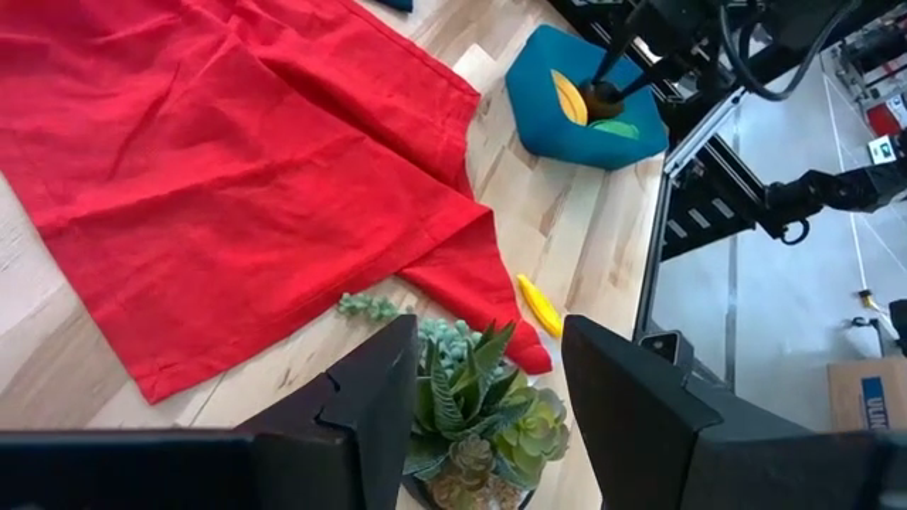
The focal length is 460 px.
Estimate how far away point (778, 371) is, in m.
2.515
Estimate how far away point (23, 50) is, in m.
0.265
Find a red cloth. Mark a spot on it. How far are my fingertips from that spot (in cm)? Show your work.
Where the fingertips would meet: pixel (498, 339), depth ≈ 11.0 cm
Red cloth: pixel (234, 132), depth ≈ 31.7 cm
Ahead = object depth - fingertip depth = 31.7 - 11.0 = 20.7 cm
Right of the fingertips ≈ -16.4 cm
Down from the fingertips ≈ -10.7 cm
Distance = √(ahead² + right² + down²) = √(20.7² + (-16.4)² + (-10.7)²) = 28.5 cm
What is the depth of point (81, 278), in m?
0.247
